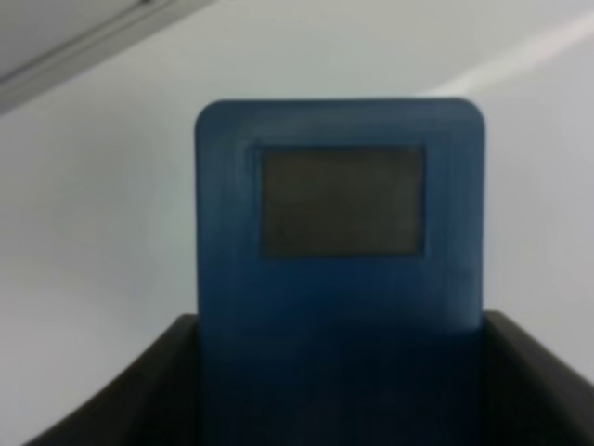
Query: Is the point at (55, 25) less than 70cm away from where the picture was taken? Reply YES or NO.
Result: YES
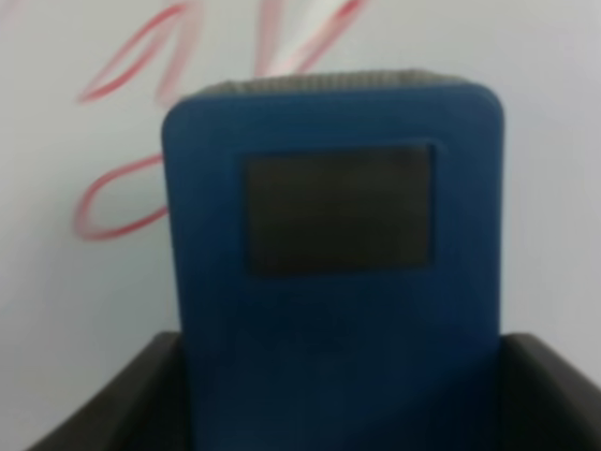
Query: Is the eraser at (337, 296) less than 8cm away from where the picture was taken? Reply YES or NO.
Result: NO
